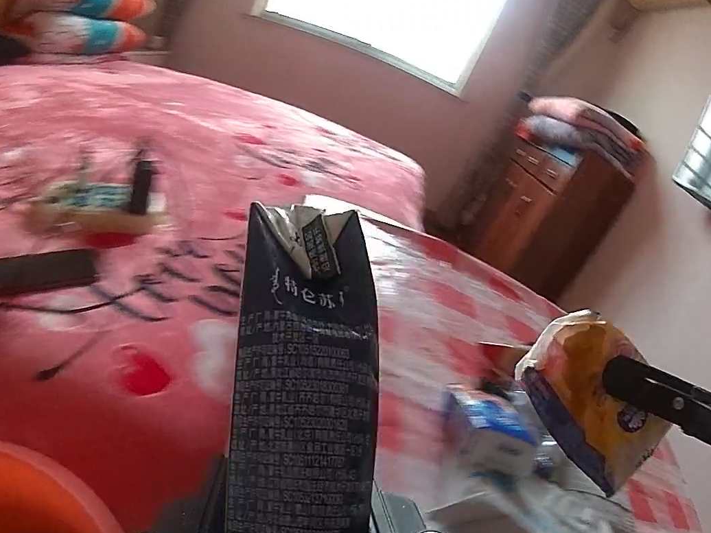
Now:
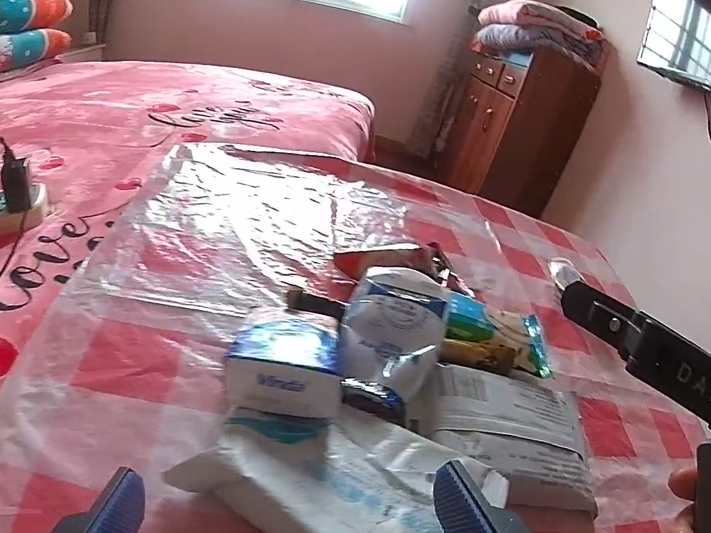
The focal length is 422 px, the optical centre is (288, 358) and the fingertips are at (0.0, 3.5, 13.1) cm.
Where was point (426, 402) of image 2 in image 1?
[560, 470]
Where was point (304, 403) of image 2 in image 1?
[516, 465]
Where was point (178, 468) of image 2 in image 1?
[448, 508]
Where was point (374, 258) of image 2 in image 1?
[511, 355]
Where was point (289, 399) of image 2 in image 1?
[509, 462]
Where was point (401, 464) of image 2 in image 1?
[562, 510]
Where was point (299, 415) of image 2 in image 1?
[507, 473]
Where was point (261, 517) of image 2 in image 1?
out of view
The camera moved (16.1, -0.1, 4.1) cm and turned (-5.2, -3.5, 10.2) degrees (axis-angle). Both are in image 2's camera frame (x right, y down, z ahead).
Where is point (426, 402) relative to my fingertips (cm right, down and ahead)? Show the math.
In image 1: (560, 470)
Lens distortion: too large to triangulate
Estimated depth: about 21.9 cm
Right of the camera: about 7.5 cm
Down from the camera: about 2.4 cm
From the fingertips = (right, down, depth) - fingertips = (7.5, 2.4, 21.9) - (0.0, 3.5, 13.1) = (7.5, -1.1, 8.8) cm
Between the fingers? no
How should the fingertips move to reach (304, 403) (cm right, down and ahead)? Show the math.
In image 1: (516, 465)
Lens distortion: too large to triangulate
Estimated depth: about 19.0 cm
Right of the camera = (x - centre x) * depth / focal length = (304 - 288) * 19.0 / 422 = 0.7 cm
Down from the camera = (y - centre y) * depth / focal length = (403 - 358) * 19.0 / 422 = 2.0 cm
From the fingertips = (right, down, depth) - fingertips = (0.7, 2.0, 19.0) - (0.0, 3.5, 13.1) = (0.7, -1.5, 5.9) cm
Between the fingers? no
